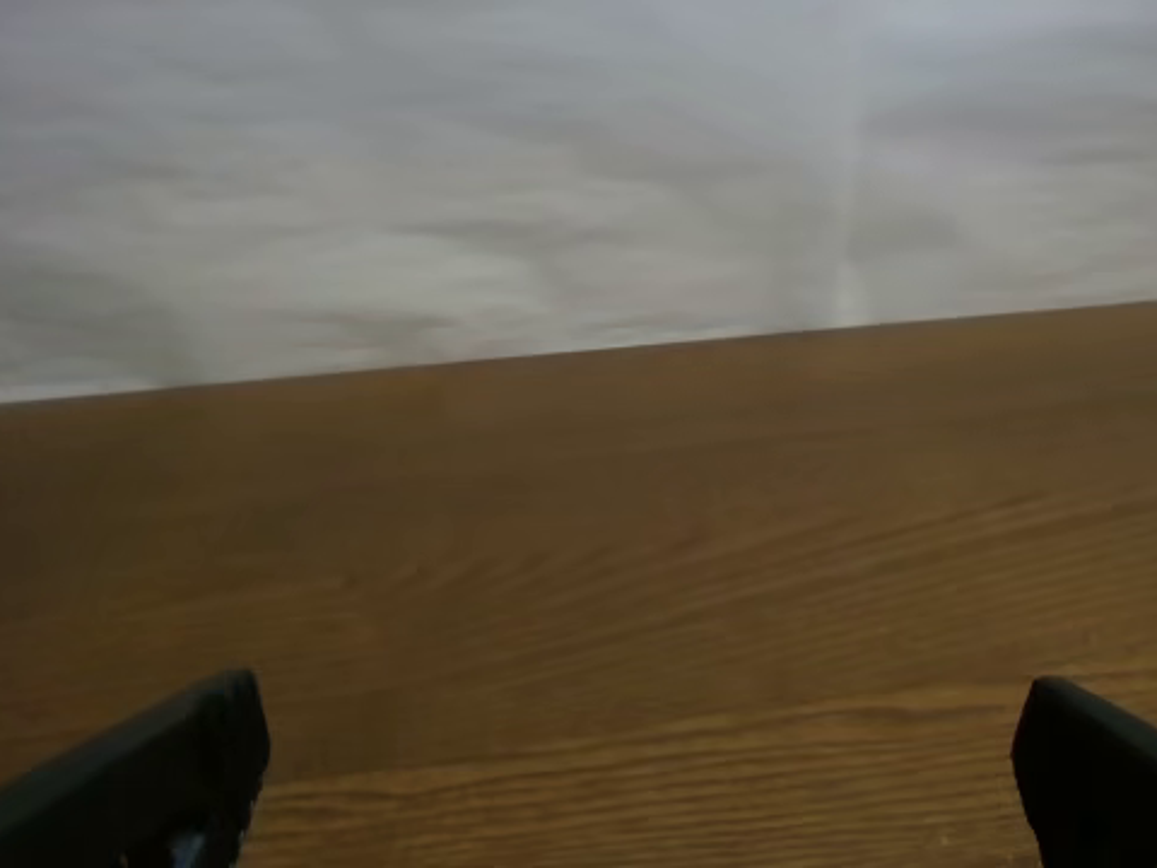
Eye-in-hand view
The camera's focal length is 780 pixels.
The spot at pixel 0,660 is 0 millimeters above the table.
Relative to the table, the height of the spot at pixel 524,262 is 75 millimeters.
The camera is 253 millimeters above the table.
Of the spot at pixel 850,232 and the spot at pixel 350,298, the spot at pixel 850,232 is higher.
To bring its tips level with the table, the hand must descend 175 millimeters.
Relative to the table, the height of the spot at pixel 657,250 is 77 millimeters.
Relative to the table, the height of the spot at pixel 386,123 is 182 millimeters.
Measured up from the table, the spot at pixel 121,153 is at 175 millimeters.
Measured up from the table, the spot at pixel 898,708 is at 0 millimeters.
